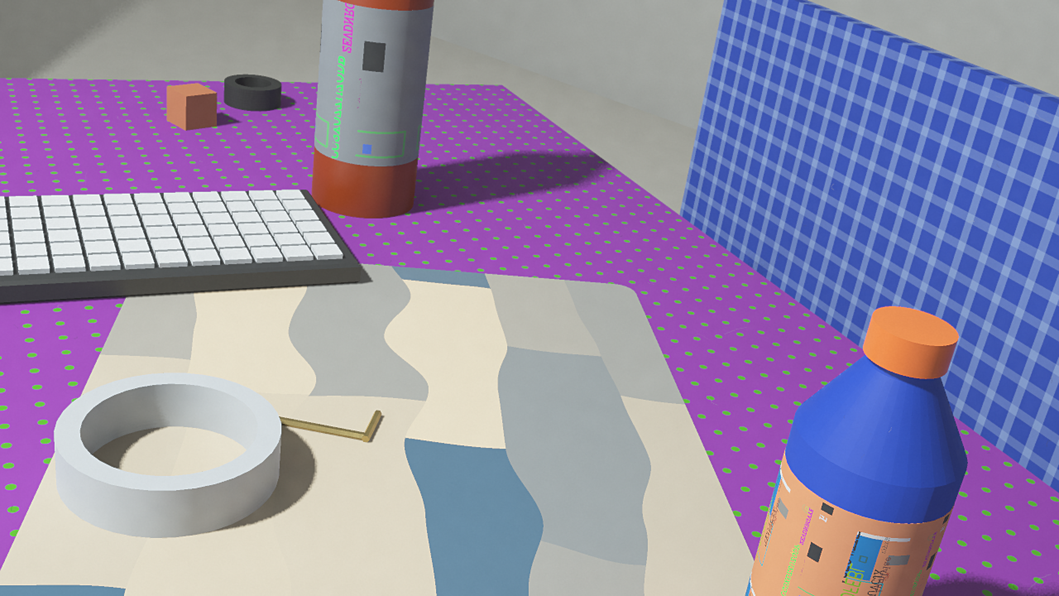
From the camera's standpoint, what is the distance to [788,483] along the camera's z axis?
1.405ft

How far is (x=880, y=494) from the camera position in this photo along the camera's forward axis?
40.1 cm

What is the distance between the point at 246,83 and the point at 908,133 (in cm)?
60.5

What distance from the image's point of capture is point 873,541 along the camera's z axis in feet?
1.342

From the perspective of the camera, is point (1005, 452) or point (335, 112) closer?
point (335, 112)

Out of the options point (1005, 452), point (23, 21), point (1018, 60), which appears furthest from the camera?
point (23, 21)

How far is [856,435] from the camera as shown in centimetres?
40.5

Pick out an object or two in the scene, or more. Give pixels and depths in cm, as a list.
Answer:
- hex key [335, 430]: 57.1 cm

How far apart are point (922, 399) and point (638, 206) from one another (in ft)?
1.784

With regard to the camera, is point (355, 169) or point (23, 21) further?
point (23, 21)

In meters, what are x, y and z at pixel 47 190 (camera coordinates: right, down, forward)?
(-0.332, -0.074, 0.797)

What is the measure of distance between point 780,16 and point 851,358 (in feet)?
1.919

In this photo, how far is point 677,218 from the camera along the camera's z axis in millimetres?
921

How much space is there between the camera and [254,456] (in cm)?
50.5

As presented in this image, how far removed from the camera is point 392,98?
797mm

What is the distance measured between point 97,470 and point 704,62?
314.5 cm

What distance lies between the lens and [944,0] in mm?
2948

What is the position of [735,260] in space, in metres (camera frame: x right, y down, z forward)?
(0.152, -0.028, 0.857)
